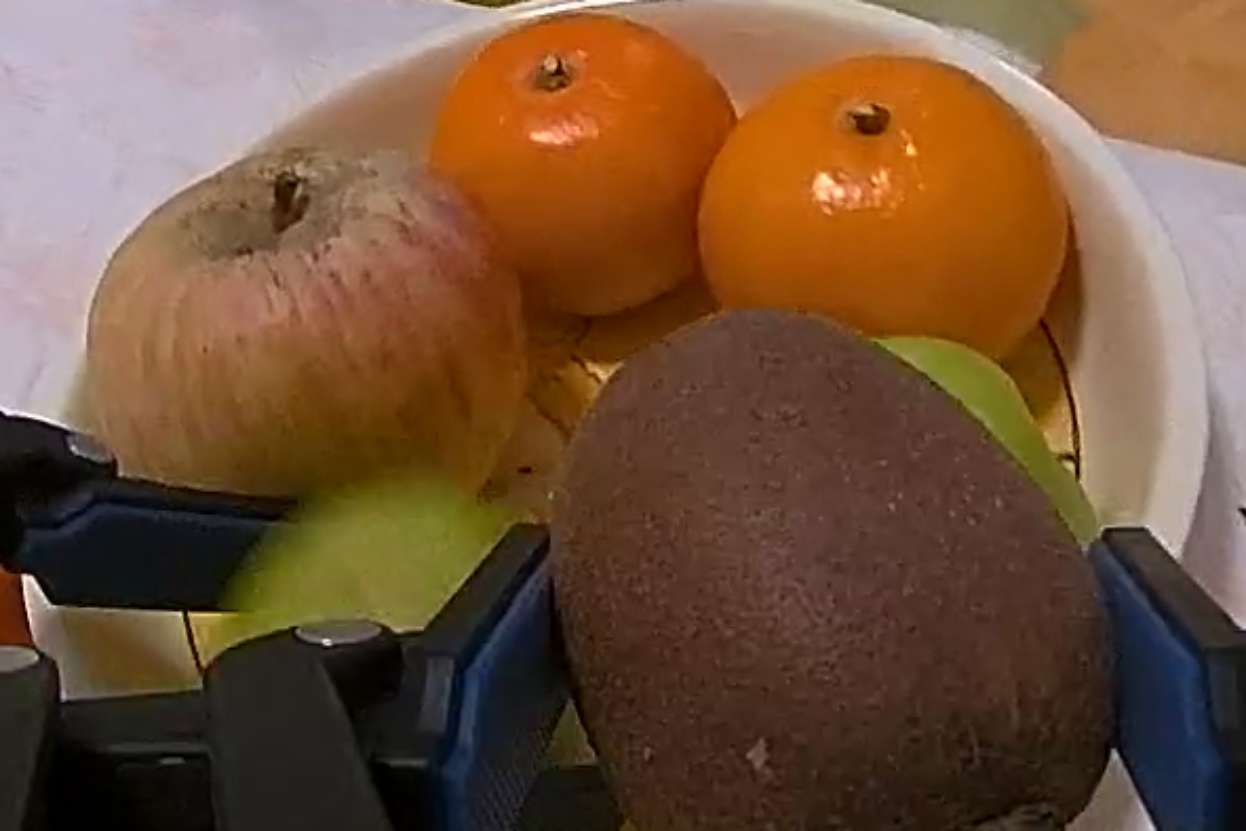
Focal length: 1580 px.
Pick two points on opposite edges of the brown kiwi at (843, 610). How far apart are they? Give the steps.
Physical span ≈ 4.2 cm
Opposite edges: (587, 726), (1054, 515)
Apparent span = √((1054 − 587)² + (726 − 515)²) = 512 px
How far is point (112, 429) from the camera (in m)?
0.234
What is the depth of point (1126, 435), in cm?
24.7
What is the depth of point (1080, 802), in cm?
12.1
